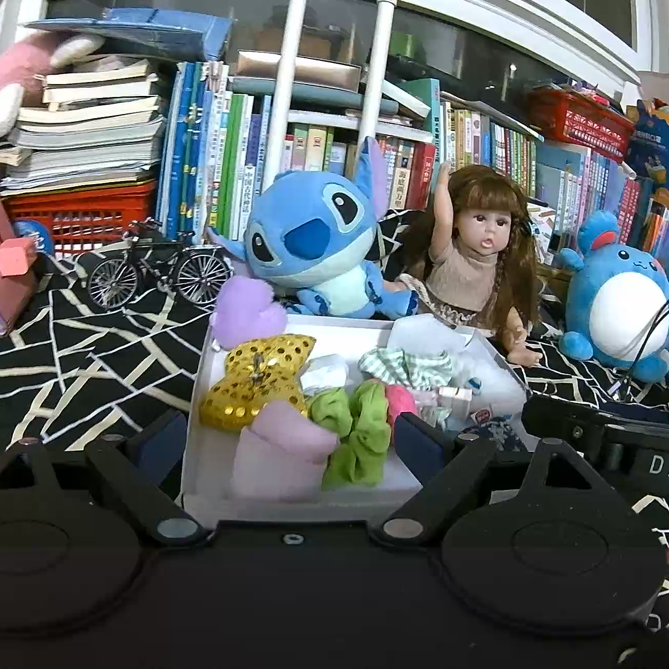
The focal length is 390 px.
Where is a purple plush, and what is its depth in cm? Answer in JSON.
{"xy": [247, 313], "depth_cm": 35.2}
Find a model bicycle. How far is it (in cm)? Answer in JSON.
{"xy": [196, 272], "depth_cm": 45.1}
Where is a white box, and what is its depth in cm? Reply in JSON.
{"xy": [210, 449], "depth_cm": 25.7}
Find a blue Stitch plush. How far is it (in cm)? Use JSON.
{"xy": [310, 230], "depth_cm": 36.8}
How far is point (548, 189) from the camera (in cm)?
51.7
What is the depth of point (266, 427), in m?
0.218
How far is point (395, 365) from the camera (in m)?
0.291
